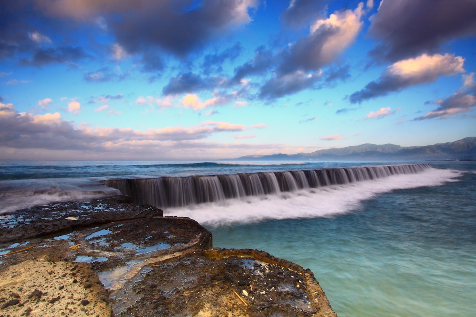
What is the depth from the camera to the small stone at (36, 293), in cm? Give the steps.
Edge pixels: (28, 298), (38, 289)
Physical span across the line of sight: about 11.7 cm
Apparent span = sqrt((38 - 28)^2 + (298 - 289)^2) = 13 px
Focal length: about 220 px
Distance = focal length * physical span / apparent span = 220 * 11.7 / 13 = 198.0 cm
